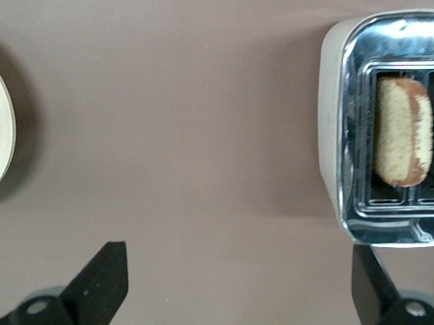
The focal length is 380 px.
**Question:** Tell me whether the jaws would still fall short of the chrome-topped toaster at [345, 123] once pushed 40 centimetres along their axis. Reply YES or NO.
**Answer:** NO.

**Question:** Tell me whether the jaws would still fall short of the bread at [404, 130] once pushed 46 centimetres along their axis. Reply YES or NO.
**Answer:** NO.

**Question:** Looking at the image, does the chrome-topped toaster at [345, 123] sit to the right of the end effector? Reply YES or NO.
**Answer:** YES.

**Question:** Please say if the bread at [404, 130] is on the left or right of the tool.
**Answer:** Right.

